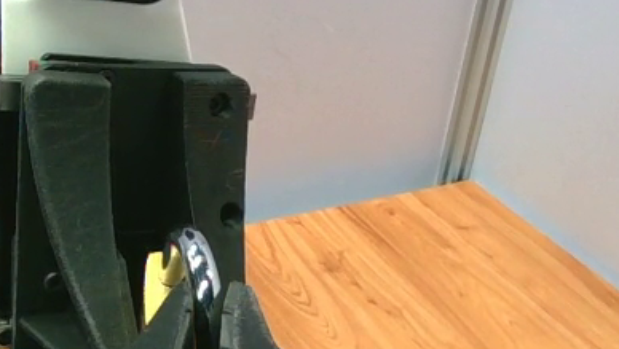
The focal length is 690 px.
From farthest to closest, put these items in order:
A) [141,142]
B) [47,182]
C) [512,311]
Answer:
[512,311] > [141,142] > [47,182]

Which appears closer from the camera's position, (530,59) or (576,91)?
(576,91)

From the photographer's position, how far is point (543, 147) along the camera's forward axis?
85.1cm

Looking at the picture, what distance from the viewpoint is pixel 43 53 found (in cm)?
18.3

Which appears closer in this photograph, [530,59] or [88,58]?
[88,58]

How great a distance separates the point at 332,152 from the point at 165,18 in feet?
2.331

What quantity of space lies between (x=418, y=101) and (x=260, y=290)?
1.321ft

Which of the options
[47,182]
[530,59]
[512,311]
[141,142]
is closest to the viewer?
[47,182]

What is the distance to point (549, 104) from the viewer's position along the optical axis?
2.733 feet

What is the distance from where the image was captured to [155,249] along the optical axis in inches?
7.18

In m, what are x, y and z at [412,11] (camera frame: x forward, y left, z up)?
(0.857, -0.121, 0.195)

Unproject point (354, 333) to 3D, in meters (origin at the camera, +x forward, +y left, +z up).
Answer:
(0.607, -0.039, -0.142)

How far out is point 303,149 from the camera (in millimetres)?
881

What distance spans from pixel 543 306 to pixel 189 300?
59.1 cm

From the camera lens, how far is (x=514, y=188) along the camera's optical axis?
90.6cm

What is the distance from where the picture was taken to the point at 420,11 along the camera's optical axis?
86.2cm

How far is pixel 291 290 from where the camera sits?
2.130 feet

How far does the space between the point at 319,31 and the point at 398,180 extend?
0.904 ft

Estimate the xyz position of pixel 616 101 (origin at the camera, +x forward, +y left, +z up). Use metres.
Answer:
(0.752, -0.316, 0.075)

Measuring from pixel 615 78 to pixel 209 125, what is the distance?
663 millimetres

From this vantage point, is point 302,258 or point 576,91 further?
point 576,91

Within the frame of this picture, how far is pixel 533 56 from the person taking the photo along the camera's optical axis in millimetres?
841

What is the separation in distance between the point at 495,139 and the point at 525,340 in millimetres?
359
